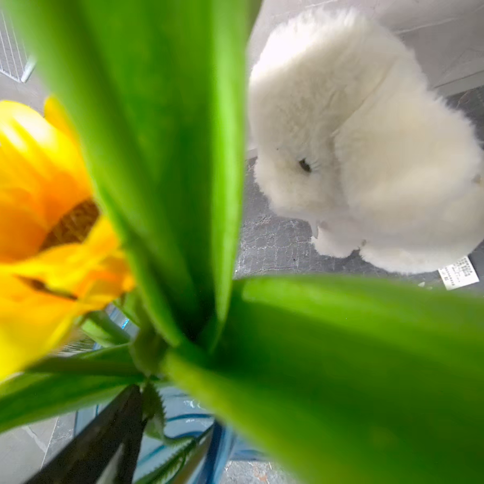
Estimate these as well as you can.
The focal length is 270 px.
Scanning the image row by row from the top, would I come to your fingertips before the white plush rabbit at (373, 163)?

no

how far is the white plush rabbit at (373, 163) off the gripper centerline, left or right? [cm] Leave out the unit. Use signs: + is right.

+5.6

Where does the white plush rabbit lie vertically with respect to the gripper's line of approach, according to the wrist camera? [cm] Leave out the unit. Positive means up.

+6.1

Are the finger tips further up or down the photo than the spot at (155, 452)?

up

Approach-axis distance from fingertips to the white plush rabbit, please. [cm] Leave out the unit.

7.2

